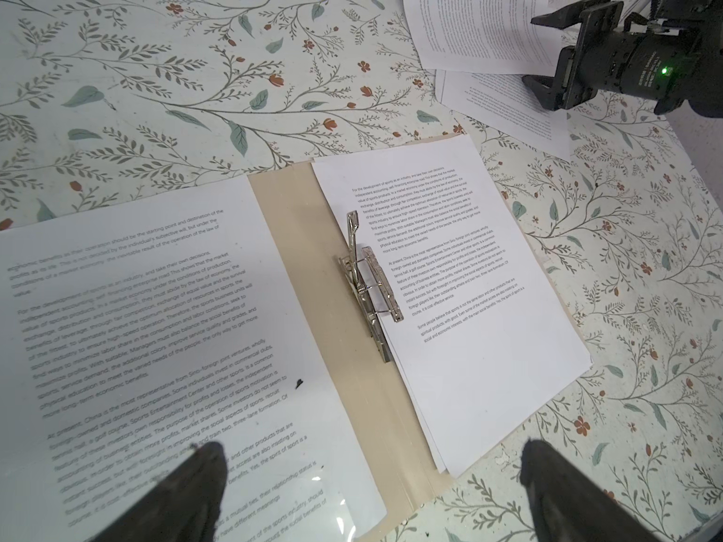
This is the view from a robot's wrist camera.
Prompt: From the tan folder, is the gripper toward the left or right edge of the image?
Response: right

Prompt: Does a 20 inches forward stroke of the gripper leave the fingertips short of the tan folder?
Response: nope

